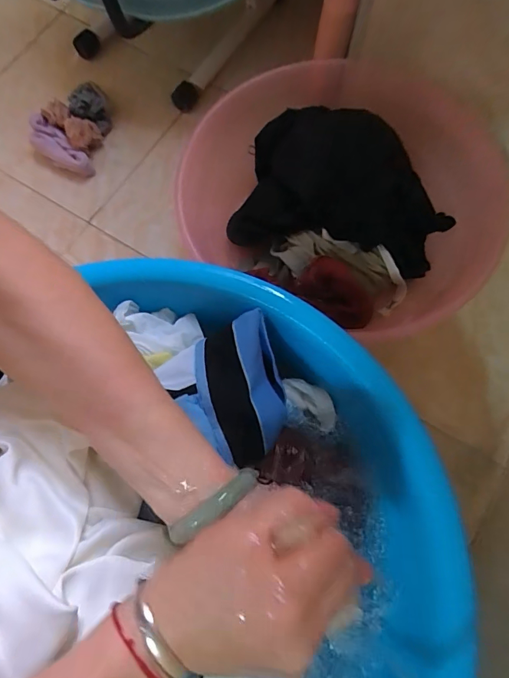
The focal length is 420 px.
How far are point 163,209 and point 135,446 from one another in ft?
1.424

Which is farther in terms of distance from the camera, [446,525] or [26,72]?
[26,72]

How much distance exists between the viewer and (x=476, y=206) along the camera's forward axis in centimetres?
50.9

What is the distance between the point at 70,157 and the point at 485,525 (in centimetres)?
69.8

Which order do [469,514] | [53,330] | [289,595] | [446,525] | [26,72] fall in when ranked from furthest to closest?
[26,72] → [469,514] → [446,525] → [53,330] → [289,595]

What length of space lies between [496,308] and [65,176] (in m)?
0.629

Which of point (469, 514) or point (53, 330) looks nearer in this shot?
point (53, 330)

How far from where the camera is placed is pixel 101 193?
59.0 centimetres

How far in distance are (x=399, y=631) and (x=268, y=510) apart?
199mm

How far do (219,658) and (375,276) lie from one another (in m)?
0.409

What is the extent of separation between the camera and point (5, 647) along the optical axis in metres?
0.232

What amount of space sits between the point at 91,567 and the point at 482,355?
1.589 feet

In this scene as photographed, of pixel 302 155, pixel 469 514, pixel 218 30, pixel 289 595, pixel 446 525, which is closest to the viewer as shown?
pixel 289 595

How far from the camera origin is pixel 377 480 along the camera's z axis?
0.379 meters

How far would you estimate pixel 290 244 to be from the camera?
1.654 feet

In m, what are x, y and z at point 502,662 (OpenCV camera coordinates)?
(0.192, 0.252, 0.330)

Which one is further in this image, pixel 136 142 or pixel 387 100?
pixel 136 142

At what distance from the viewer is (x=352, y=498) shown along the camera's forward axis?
38.6 centimetres

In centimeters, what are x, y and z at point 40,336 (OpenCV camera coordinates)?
(-12.5, -0.2, 23.8)

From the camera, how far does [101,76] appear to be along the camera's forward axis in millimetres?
669

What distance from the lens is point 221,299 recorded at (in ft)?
1.245

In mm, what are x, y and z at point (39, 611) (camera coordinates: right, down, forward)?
(-125, 159, 238)

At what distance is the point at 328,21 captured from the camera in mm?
572
